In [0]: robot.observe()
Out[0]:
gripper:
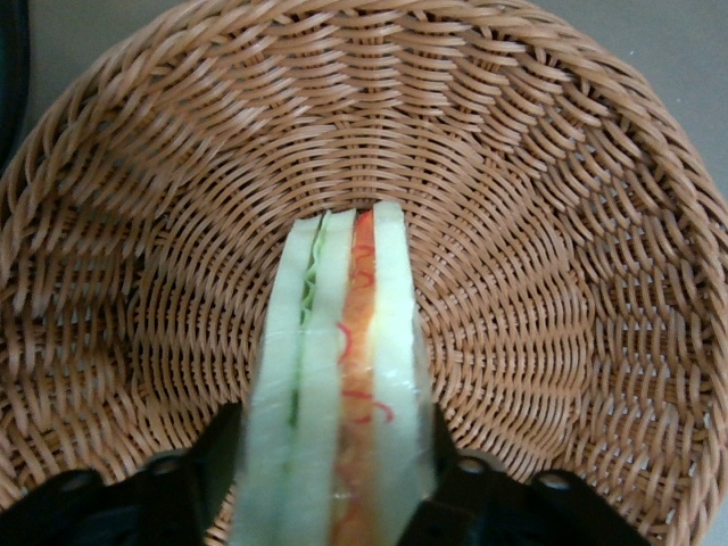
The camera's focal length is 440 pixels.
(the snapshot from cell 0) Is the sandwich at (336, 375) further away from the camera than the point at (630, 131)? no
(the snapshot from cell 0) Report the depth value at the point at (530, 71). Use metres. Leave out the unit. 0.166
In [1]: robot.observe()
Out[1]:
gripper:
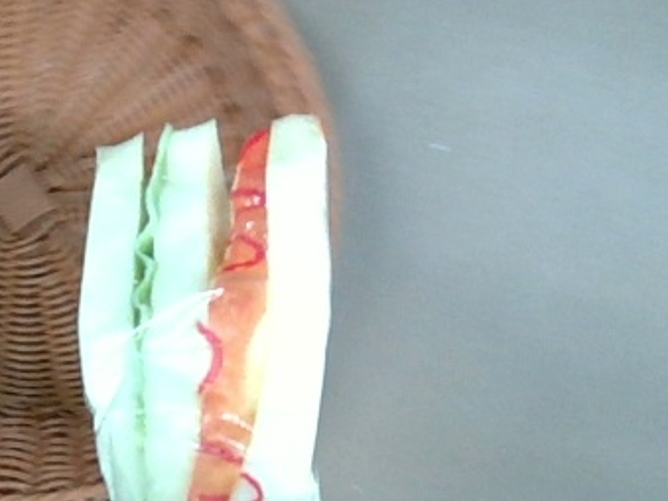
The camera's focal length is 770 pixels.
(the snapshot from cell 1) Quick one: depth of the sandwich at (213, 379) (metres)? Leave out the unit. 0.126
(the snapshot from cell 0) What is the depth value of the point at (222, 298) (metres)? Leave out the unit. 0.198
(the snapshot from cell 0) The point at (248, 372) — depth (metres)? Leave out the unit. 0.204
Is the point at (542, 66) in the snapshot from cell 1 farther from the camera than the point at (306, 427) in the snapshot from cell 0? yes
